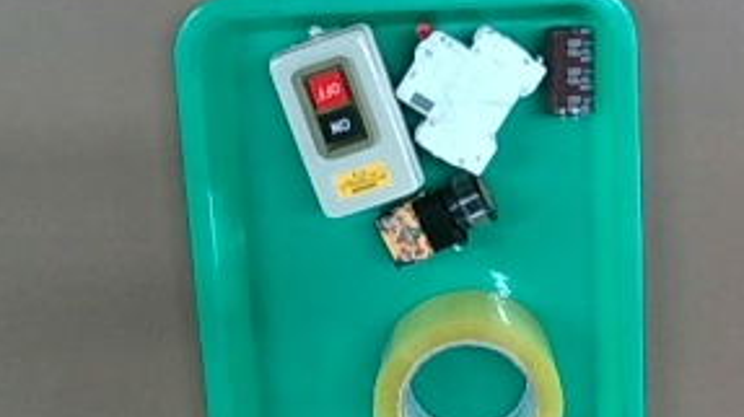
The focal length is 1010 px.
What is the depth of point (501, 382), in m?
0.635
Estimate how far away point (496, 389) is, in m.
0.636
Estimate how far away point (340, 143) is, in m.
0.558
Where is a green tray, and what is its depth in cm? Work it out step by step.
Pixel: (302, 296)
Endpoints: (194, 266), (642, 245)
Span in the image = √((642 - 194)² + (266 - 245)²) = 448 px
Real span ≈ 26.6 cm
Distance = focal length · real span / span in the image = 1010 · 26.6 / 448 = 60.0 cm
